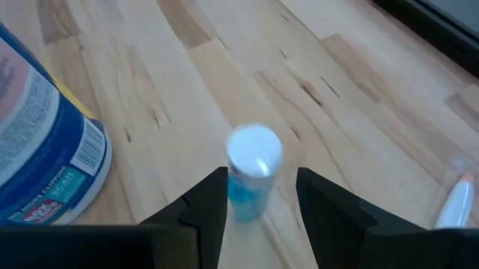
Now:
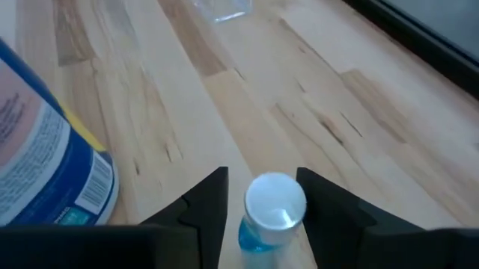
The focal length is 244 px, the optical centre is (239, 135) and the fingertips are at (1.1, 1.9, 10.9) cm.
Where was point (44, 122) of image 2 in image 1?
[34, 86]
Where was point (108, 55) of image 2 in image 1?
[93, 31]
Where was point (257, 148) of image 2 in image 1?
[240, 112]
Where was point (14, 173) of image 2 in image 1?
[11, 130]
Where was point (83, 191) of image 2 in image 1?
[77, 153]
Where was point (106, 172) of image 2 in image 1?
[98, 138]
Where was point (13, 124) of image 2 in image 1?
[6, 86]
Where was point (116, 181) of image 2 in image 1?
[108, 147]
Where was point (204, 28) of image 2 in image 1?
[188, 1]
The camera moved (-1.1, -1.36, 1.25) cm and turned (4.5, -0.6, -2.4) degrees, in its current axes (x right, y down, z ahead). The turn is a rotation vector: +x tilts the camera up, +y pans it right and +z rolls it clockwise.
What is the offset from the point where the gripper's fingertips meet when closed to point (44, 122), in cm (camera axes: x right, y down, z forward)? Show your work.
In image 1: (34, 86)
Lens distortion: small
Without the rotation = (34, 86) rotated by (-4.5, 0.6, 2.4) degrees = (43, 98)
Disparity in y = 98 - 122 = -24 px
Pixels from centre = 98 - 135 = -37 px
Depth = (focal length * move down - pixels from centre * move ahead) / disparity = (244 * (-1.36) - (-37) * 1.25) / (-24) = (-331.84 - (-46.25)) / (-24) = -285.59 / (-24) = 11.9 cm
Right of the camera = (x - centre x) * depth / focal length = (44 - 239) * 11.9 / 244 = -9.5 cm
Down from the camera = (y - centre y) * depth / focal length = (122 - 135) * 11.9 / 244 = -0.6 cm
Offset = (right, down, depth) - fingertips = (-9.5, -0.6, 11.9) - (1.1, 1.9, 10.9) = (-10.6, -2.5, 1.0) cm
If I closed now, would that point be between the fingertips? no
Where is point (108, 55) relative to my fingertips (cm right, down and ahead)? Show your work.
In image 1: (93, 31)
Lens distortion: small
Without the rotation = (93, 31) rotated by (-4.5, 0.6, 2.4) degrees = (105, 48)
Disparity in y = 48 - 55 = -7 px, too small to triangulate
Estimated depth: about 27.0 cm
Right of the camera = (x - centre x) * depth / focal length = (108 - 239) * 27.0 / 244 = -14.5 cm
Down from the camera = (y - centre y) * depth / focal length = (55 - 135) * 27.0 / 244 = -8.9 cm
Offset = (right, down, depth) - fingertips = (-14.5, -8.9, 27.0) - (1.1, 1.9, 10.9) = (-15.6, -10.8, 16.1) cm
If I closed now, would that point be between the fingertips? no
